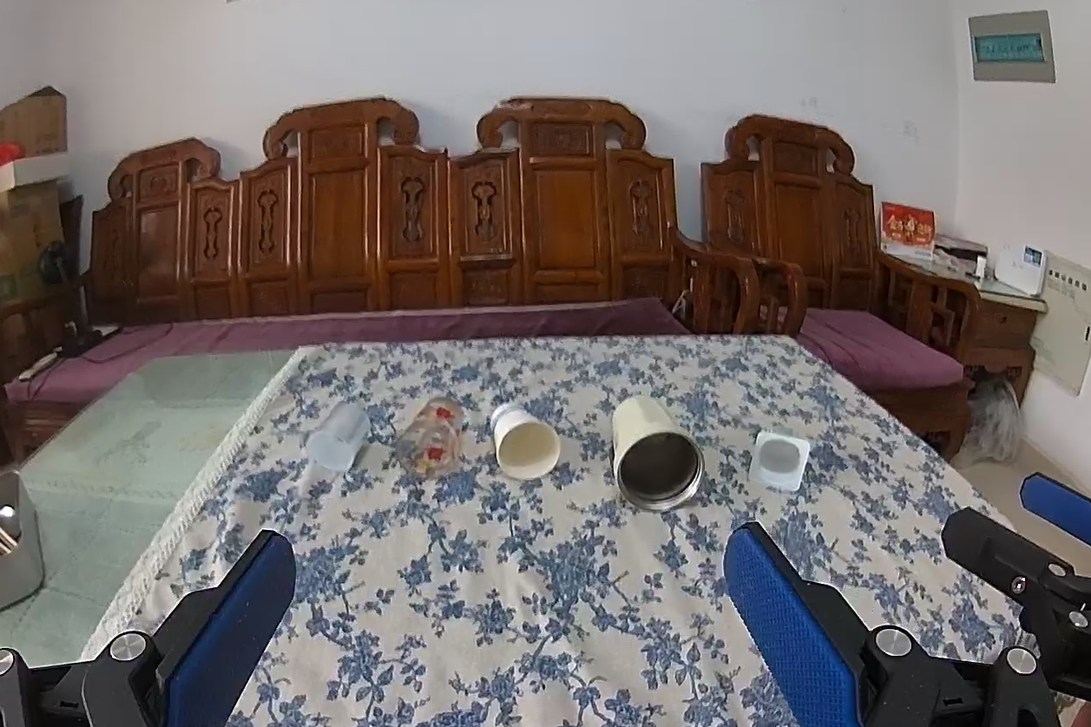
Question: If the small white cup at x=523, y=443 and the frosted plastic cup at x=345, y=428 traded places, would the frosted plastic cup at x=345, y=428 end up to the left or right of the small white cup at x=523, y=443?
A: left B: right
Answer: B

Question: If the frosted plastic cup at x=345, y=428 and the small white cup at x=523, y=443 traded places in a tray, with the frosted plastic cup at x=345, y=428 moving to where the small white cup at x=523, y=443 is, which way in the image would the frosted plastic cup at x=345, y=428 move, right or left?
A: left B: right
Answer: B

